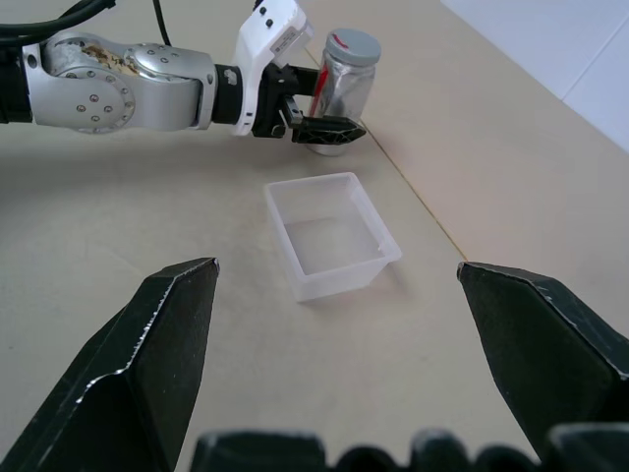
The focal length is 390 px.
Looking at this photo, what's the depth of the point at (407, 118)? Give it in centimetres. Somewhere near 48.4 cm.
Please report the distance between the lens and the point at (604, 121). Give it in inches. Its depth is about 23.6 in.
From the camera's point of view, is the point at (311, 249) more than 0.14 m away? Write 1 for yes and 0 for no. 1
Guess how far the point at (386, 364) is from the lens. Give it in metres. It's roughly 0.272 m from the lens.
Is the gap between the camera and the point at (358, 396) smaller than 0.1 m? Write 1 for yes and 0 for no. 0
